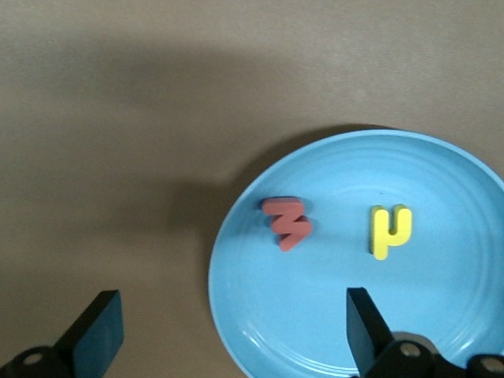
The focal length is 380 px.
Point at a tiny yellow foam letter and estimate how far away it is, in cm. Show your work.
Location: (383, 237)
Edge pixels: (371, 232), (410, 232)
Size in pixels = 410 - 371 = 39 px
Real size: about 2.4 cm
Distance from the camera = focal length * real size / size in pixels = 380 * 2.4 / 39 = 23.4 cm
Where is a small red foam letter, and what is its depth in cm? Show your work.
Location: (289, 222)
Edge pixels: (277, 197), (299, 241)
Size in pixels = sqrt((299 - 277)^2 + (241 - 197)^2) = 49 px
Real size: about 3.2 cm
Distance from the camera = focal length * real size / size in pixels = 380 * 3.2 / 49 = 24.8 cm
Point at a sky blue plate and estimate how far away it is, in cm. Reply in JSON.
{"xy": [456, 286], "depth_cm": 24.8}
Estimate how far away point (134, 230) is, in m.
0.25
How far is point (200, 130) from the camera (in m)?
0.23
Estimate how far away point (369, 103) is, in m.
0.23
